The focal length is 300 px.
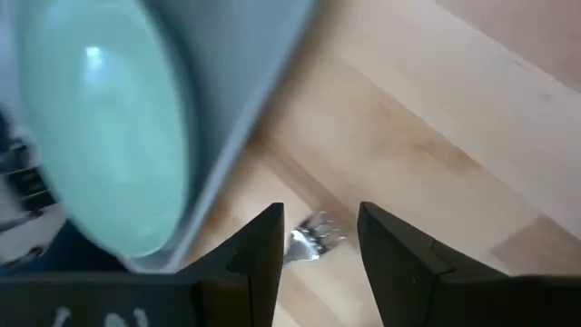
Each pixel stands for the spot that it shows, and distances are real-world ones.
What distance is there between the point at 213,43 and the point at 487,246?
0.217 m

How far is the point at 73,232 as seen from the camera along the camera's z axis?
2.415 feet

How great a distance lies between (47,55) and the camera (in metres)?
0.283

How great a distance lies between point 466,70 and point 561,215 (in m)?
0.083

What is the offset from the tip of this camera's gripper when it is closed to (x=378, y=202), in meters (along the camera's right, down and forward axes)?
(0.043, 0.006, 0.077)

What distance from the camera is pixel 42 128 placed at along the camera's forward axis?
1.013 feet

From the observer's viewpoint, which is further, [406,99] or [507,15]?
[406,99]

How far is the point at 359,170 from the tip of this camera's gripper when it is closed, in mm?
85

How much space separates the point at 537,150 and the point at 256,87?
162 mm

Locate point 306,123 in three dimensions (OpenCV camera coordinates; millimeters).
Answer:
(9, -28, 197)

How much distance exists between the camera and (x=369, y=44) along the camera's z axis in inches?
6.35

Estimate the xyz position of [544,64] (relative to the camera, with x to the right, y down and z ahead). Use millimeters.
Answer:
(110, -44, 125)

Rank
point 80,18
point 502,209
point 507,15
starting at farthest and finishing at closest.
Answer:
point 80,18 → point 502,209 → point 507,15

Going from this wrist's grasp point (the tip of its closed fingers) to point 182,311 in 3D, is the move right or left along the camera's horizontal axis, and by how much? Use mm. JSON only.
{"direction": "left", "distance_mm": 23}

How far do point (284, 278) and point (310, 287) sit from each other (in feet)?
0.086

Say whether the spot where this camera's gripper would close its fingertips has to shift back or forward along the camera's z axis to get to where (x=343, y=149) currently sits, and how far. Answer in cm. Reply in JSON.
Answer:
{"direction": "forward", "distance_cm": 7.9}

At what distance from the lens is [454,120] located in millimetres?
150

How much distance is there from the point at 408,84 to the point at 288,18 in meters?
0.082

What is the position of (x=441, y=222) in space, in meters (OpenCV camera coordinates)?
(0.086, 0.034, 0.168)

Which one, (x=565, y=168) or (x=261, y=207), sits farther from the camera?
(x=261, y=207)

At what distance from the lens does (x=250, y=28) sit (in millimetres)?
194

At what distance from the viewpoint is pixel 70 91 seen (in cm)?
29.1

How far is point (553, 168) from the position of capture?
5.25 inches

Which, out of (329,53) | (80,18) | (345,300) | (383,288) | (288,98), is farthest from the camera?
(80,18)

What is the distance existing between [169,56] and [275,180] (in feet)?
0.393

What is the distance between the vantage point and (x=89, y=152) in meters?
0.305

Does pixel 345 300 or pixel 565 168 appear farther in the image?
pixel 345 300
